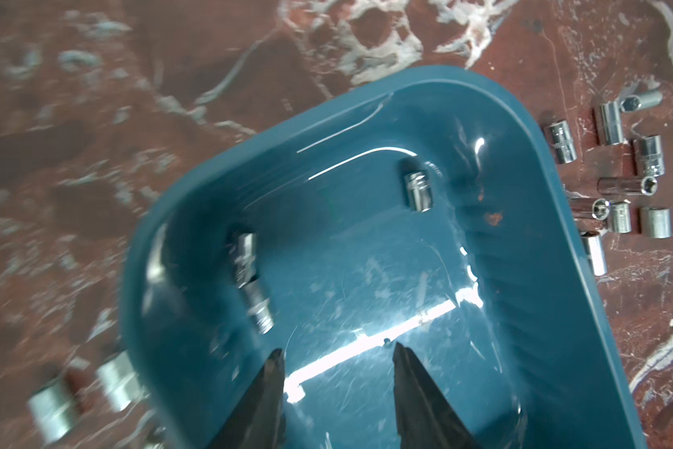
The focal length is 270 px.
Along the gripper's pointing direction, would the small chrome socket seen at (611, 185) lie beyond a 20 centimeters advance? nope
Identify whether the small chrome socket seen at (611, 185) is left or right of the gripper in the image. right
